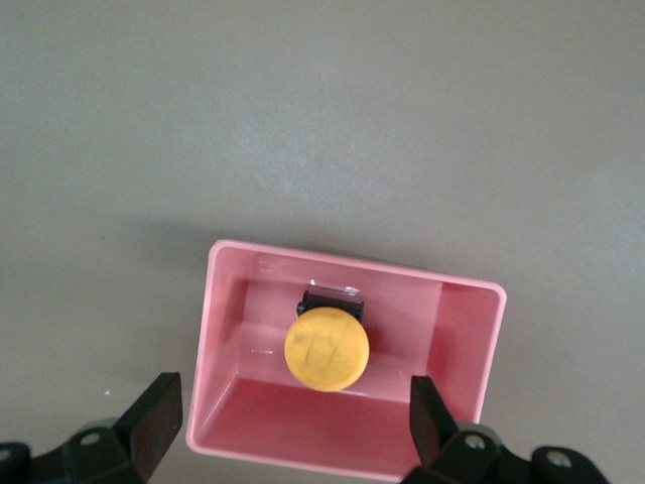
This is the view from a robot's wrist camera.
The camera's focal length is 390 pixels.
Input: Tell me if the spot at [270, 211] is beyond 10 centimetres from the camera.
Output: Yes.
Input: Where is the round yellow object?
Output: Inside the pink container
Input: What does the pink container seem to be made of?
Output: Smooth plastic
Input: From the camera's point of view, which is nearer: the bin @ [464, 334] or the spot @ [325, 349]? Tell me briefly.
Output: The spot @ [325, 349] is closer to the camera.
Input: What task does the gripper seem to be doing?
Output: It seems to be putting an item into a container or taking one out.
